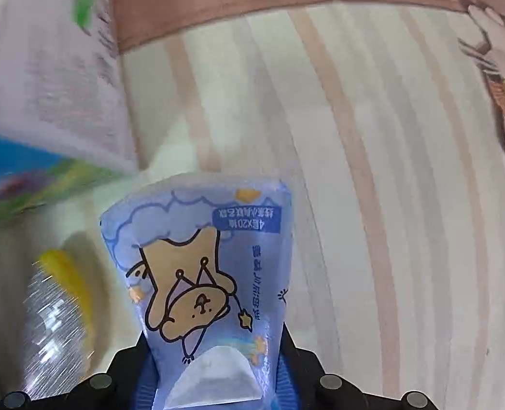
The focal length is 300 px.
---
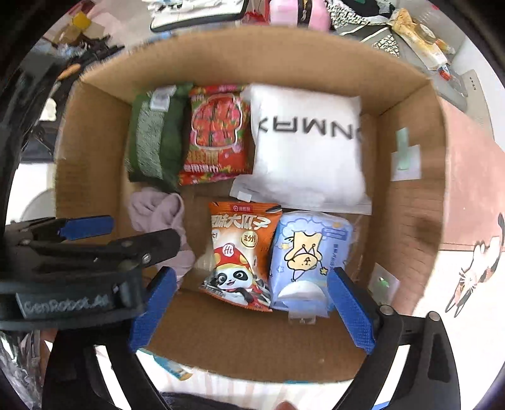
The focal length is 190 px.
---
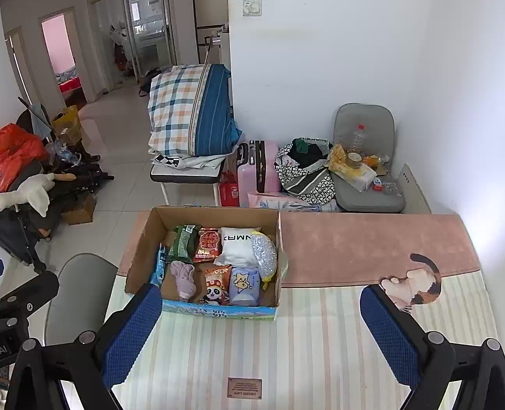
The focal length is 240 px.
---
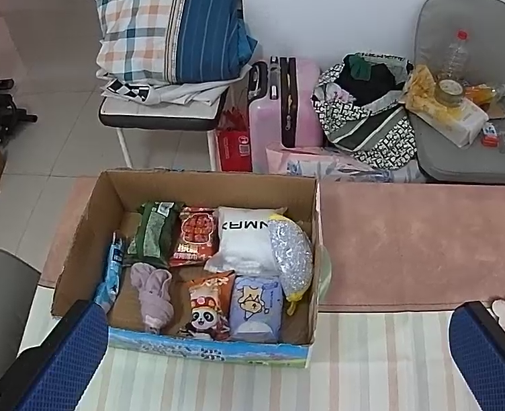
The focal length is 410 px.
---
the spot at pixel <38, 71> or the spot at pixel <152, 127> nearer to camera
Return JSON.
{"answer": "spot at pixel <152, 127>"}
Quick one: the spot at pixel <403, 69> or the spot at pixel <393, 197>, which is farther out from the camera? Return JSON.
{"answer": "spot at pixel <403, 69>"}
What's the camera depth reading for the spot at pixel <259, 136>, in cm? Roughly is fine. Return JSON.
{"answer_cm": 126}
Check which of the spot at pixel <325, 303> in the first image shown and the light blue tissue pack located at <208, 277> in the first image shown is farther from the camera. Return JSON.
{"answer": "spot at pixel <325, 303> in the first image shown"}
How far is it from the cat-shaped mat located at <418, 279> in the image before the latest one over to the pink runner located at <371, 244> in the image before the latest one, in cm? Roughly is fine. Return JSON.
{"answer_cm": 18}
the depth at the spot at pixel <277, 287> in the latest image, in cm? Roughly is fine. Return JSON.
{"answer_cm": 55}
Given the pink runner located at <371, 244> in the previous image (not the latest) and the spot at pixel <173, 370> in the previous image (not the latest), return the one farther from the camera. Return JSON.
{"answer": "pink runner located at <371, 244> in the previous image (not the latest)"}
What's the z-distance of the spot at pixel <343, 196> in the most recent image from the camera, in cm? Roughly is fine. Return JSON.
{"answer_cm": 69}
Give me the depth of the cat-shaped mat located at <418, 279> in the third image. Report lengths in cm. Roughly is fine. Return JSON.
{"answer_cm": 54}
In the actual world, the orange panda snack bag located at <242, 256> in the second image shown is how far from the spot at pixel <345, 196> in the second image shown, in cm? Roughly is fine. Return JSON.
{"answer_cm": 10}
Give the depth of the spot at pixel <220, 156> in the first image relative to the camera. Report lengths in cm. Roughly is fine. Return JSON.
{"answer_cm": 17}
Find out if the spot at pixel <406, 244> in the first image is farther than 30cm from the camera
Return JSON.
{"answer": false}
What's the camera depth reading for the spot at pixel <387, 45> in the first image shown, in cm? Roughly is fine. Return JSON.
{"answer_cm": 17}
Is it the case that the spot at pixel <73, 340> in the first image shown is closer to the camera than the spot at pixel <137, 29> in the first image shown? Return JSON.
{"answer": true}
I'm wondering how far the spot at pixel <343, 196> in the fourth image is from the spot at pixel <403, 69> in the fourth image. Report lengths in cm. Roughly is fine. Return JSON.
{"answer_cm": 83}
